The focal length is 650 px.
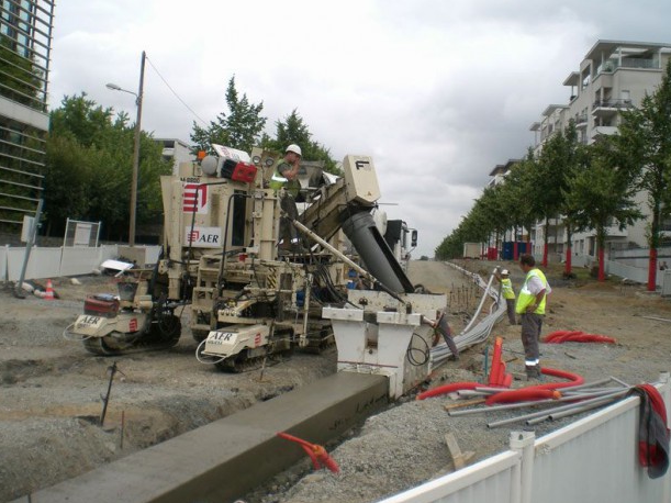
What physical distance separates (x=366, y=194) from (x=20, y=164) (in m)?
25.1

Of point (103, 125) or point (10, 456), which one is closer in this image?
point (10, 456)

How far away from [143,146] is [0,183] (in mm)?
20627

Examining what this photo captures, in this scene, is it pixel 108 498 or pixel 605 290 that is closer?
pixel 108 498

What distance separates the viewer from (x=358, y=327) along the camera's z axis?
340 inches

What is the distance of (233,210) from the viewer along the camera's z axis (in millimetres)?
9755

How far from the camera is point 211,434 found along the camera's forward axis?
5489mm

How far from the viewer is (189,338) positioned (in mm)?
12551

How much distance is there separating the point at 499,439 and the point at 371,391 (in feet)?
7.95

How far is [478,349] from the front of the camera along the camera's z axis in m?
12.6

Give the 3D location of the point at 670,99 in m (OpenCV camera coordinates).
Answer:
(13.95, -6.34, 26.94)

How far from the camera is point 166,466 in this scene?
4.66 meters

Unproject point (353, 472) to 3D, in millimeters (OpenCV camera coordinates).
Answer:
(140, 1767, 5148)

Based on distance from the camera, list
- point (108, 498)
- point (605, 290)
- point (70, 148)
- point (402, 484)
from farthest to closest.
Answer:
point (70, 148) > point (605, 290) > point (402, 484) > point (108, 498)

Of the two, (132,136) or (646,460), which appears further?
(132,136)

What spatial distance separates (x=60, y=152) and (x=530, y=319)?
101ft

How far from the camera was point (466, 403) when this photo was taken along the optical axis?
21.7 ft

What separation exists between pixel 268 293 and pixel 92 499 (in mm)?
5325

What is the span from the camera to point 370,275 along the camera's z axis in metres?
10.1

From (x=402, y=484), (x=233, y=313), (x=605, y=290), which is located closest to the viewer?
(x=402, y=484)

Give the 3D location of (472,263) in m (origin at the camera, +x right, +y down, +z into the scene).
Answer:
(9.56, 0.80, 44.99)

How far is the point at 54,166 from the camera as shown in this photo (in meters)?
33.8

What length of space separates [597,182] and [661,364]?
1874cm
